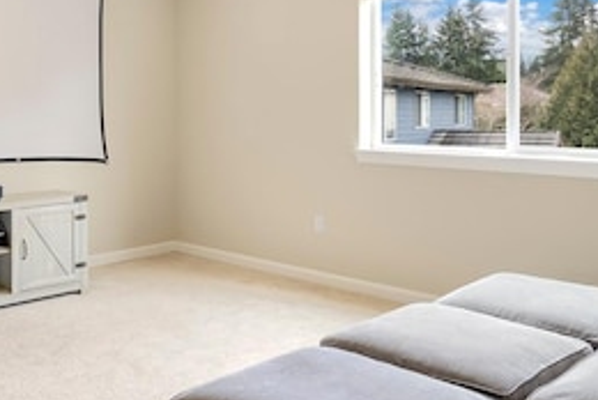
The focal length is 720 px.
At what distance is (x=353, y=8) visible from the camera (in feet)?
14.6

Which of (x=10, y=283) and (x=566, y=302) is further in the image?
(x=10, y=283)

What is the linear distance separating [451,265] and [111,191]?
2.46 metres

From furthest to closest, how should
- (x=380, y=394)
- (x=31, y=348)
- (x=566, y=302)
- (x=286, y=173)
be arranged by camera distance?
1. (x=286, y=173)
2. (x=31, y=348)
3. (x=566, y=302)
4. (x=380, y=394)

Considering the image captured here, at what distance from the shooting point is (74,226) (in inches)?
174

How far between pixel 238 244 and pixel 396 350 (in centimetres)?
319

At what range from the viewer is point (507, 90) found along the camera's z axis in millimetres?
4095

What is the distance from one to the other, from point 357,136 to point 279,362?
8.53 feet

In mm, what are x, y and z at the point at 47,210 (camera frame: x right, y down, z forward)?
(-1532, 62, 4262)

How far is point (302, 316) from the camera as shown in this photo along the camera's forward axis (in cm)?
413

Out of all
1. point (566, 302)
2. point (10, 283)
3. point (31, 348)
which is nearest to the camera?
point (566, 302)

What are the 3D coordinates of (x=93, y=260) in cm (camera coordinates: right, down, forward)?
(-149, 43, 516)

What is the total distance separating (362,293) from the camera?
4604 mm

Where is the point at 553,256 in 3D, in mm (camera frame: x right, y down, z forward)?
(1248, 255, 3899)

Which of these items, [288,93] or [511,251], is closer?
[511,251]

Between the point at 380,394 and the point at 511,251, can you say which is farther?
the point at 511,251

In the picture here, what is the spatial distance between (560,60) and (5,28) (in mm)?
3312

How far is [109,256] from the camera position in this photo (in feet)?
17.3

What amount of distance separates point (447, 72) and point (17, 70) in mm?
2725

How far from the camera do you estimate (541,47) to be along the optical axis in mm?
3942

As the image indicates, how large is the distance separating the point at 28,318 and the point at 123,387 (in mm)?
1141

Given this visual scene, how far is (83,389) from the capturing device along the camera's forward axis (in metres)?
3.05

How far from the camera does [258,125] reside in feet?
16.6
